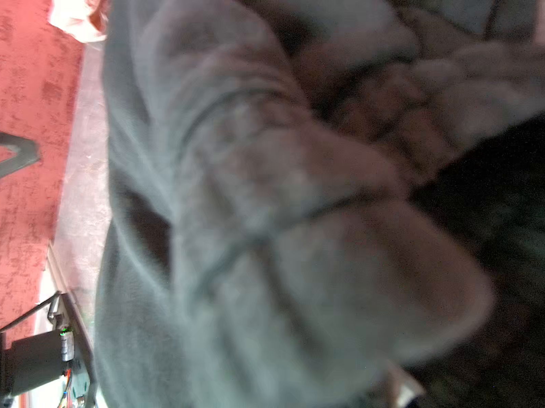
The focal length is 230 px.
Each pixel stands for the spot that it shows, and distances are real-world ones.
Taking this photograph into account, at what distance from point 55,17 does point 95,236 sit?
415 mm

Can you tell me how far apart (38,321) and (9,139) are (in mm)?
549

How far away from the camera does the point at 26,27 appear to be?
1.355ft

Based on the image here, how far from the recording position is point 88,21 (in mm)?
332

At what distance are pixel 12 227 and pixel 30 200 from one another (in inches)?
2.46

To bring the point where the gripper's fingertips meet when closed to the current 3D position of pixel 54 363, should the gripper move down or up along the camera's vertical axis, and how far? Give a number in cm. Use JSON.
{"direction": "down", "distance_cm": 14.7}

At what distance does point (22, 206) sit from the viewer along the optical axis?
1.560 ft

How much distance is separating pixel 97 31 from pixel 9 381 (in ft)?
1.46

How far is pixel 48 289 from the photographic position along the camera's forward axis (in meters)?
0.49

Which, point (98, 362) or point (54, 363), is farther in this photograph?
point (54, 363)

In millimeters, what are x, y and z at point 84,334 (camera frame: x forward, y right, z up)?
(326, -272, -177)

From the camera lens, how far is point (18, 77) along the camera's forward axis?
16.62 inches

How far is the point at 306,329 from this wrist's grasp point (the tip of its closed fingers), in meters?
0.05

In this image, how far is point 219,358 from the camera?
0.06 m

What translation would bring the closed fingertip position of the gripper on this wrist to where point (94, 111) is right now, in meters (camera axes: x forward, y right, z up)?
(0.283, -0.302, 0.197)

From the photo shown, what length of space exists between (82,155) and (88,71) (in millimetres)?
154

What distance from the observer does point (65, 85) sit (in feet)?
1.56

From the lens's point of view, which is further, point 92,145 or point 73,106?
point 73,106

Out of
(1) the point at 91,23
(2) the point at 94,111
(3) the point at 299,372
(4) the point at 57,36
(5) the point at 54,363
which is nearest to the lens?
(3) the point at 299,372

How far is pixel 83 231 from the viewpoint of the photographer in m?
0.37

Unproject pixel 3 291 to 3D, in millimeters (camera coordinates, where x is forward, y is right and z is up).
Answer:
(491, -597, -183)

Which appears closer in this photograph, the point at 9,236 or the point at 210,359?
the point at 210,359

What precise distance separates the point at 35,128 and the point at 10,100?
0.06 metres

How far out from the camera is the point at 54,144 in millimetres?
488

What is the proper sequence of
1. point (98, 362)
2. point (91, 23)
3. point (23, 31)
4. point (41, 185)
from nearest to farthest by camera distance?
point (98, 362) → point (91, 23) → point (23, 31) → point (41, 185)

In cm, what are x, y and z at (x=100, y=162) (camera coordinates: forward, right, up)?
(34.0, -26.3, 6.0)

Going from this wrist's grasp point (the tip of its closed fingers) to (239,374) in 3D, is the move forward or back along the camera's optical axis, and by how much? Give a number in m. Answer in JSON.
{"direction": "back", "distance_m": 0.039}
